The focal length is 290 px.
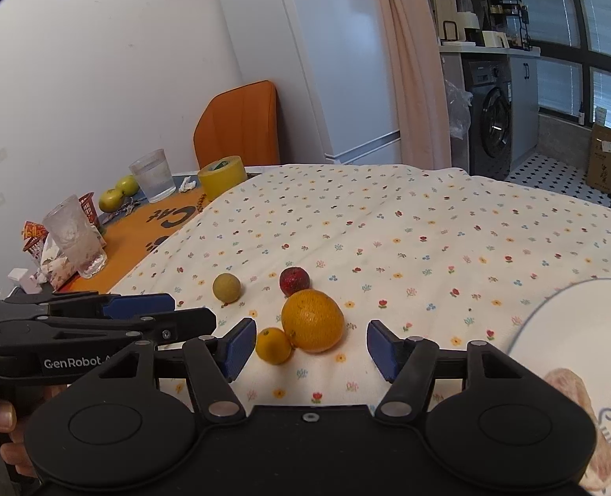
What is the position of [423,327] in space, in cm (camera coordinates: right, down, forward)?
(8.2, 5.5, 18.7)

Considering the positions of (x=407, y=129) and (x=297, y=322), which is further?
(x=407, y=129)

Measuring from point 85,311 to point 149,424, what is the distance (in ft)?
0.551

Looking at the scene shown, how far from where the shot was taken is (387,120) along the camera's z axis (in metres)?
0.979

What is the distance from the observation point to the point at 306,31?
0.693 m

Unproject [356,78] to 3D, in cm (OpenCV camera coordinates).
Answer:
(16.6, -56.1, 84.0)

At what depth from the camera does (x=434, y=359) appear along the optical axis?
0.078m

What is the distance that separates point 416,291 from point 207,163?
113.5cm

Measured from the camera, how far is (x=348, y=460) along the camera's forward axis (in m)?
0.042

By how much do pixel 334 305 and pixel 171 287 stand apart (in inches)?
7.49

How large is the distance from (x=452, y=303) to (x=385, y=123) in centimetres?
94.6

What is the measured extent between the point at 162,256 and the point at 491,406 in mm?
376

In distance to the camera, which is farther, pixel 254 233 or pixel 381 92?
pixel 381 92

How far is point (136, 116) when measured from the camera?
0.973 meters

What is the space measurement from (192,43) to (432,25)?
971 mm

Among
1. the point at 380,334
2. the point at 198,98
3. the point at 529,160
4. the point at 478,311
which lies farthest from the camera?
the point at 529,160

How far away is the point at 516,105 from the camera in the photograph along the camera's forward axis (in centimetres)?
139.6

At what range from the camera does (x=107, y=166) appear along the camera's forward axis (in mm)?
973

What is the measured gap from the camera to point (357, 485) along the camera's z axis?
36mm

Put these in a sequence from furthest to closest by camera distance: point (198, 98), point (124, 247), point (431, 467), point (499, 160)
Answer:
1. point (499, 160)
2. point (198, 98)
3. point (124, 247)
4. point (431, 467)

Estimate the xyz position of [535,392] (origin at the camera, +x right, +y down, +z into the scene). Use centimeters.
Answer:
(5.7, 3.5, 4.9)

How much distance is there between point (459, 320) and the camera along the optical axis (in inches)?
7.13

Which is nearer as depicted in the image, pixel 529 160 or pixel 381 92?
pixel 381 92
